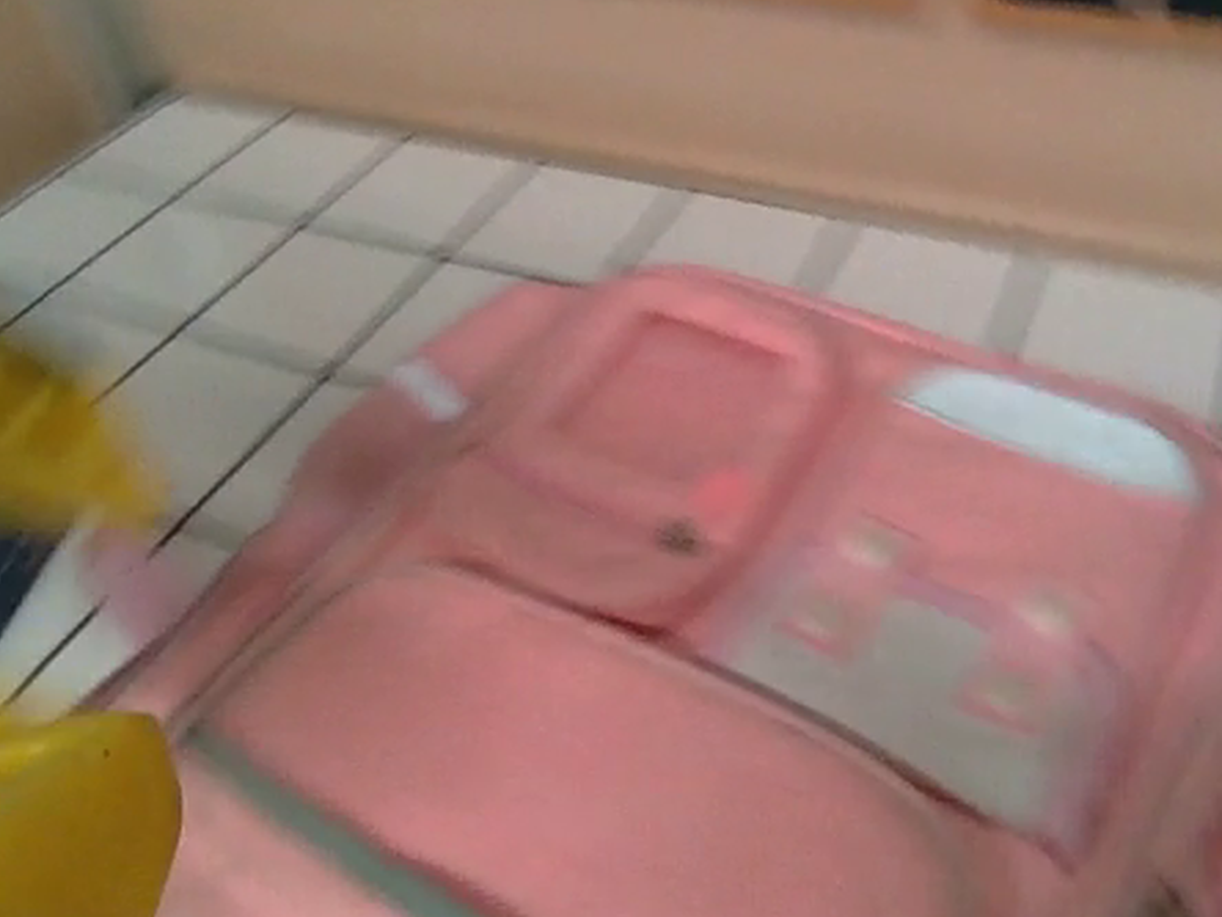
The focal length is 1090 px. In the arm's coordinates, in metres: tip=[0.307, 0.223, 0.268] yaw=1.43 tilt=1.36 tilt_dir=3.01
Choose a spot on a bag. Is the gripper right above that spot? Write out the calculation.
Bag: at (722, 643)
Where the gripper would land: below the image
Gap right in the image: about -0.001 m
Gap up in the image: about 0.157 m
Image right, in the arm's axes = (cos(yaw), sin(yaw)) = (cos(1.43), sin(1.43)) = (0.140, 0.990)
Image up, in the arm's axes = (-sin(yaw), cos(yaw)) = (-0.990, 0.140)
Move = gap right * image right + gap up * image up = -0.001 * (0.140, 0.990) + 0.157 * (-0.990, 0.140) = (-0.156, 0.021) m
New position = tip + move = (0.307, 0.223) + (-0.156, 0.021) = (0.151, 0.244) m
Distance to move = sqrt((-0.156)^2 + 0.021^2) = 0.157 m
Lined up (within 0.02 m)? 0.157 >= 0.02, so no
